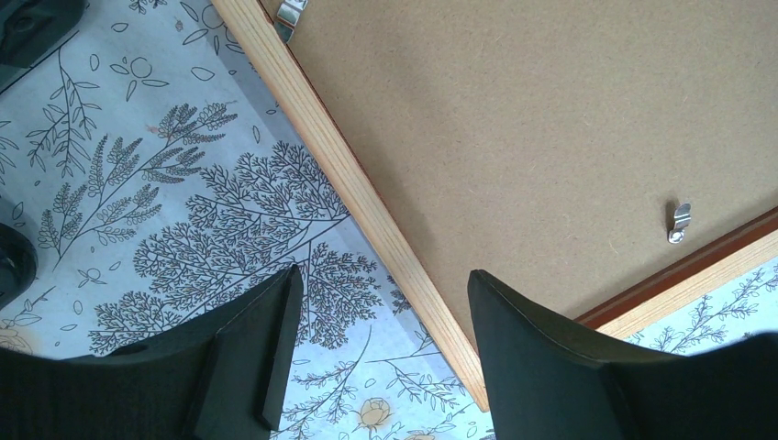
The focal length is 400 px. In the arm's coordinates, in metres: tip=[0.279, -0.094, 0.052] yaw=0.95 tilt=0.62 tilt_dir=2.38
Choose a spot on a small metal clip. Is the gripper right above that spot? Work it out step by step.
Small metal clip: pixel (682, 217)
Spot straight below the gripper: (379, 247)
Gap right in the image ≈ 0.149 m
Gap up in the image ≈ 0.010 m
Image right, in the arm's axes = (cos(yaw), sin(yaw)) = (cos(0.95), sin(0.95)) = (0.582, 0.813)
Image up, in the arm's axes = (-sin(yaw), cos(yaw)) = (-0.813, 0.582)
Move = gap right × image right + gap up × image up = 0.149 × (0.582, 0.813) + 0.010 × (-0.813, 0.582) = (0.079, 0.127) m
Goal = tip + move = (0.279, -0.094) + (0.079, 0.127) = (0.358, 0.033) m
Distance to move = √(0.079² + 0.127²) = 0.150 m
Lined up (within 0.02 m)? 0.150 ≥ 0.02, so no
